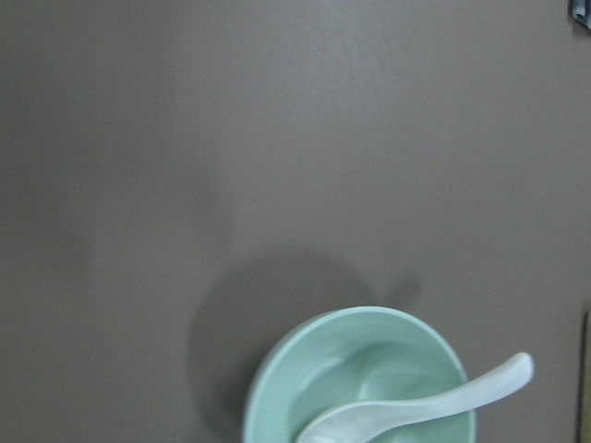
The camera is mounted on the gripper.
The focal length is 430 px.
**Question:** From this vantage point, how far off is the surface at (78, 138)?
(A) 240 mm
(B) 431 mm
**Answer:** (A)

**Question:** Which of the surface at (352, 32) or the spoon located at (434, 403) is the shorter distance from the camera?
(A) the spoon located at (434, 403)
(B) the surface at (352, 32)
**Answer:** (A)

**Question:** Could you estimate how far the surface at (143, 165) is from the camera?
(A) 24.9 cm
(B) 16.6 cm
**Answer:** (A)

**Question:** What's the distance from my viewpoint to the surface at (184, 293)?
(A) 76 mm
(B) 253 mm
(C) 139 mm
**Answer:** (B)

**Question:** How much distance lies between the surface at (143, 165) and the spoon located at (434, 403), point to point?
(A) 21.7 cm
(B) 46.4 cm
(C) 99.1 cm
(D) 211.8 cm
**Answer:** (A)

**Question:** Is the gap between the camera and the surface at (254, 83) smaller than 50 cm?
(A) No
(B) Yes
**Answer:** (B)

